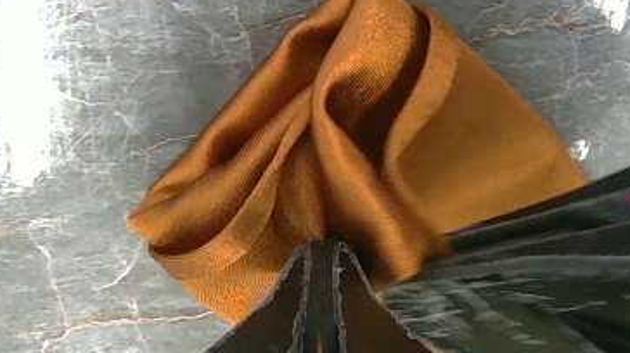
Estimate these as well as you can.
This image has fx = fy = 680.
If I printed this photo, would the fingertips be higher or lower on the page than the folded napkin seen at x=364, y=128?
lower
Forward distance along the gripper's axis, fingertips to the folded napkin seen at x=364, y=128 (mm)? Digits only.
25
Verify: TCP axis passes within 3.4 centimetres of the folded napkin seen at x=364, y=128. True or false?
true
